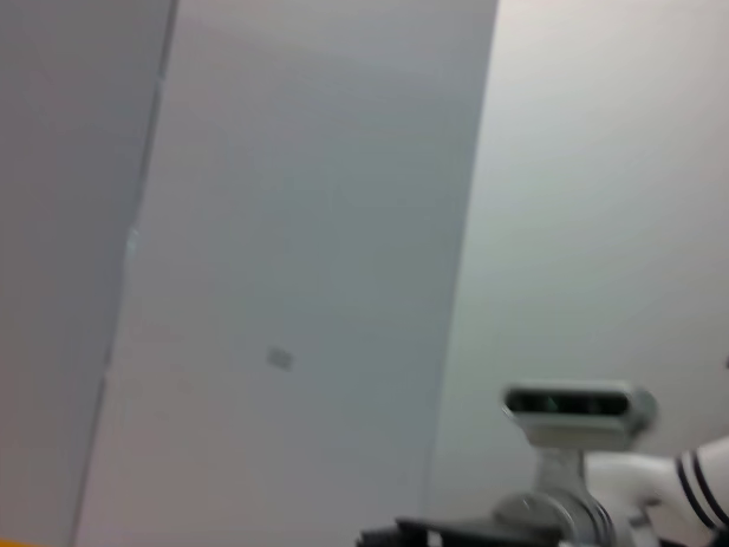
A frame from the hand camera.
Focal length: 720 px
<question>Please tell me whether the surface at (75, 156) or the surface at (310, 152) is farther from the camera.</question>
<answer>The surface at (310, 152)</answer>
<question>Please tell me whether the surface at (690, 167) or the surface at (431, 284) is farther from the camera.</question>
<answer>The surface at (690, 167)</answer>
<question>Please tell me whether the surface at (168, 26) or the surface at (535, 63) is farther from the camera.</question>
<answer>The surface at (535, 63)</answer>
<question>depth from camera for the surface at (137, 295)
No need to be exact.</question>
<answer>Around 858 millimetres</answer>
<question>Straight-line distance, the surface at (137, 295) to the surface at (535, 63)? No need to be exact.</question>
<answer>Around 1012 millimetres</answer>
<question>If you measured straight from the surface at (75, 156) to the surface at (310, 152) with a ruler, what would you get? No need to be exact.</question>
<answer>Around 283 millimetres</answer>
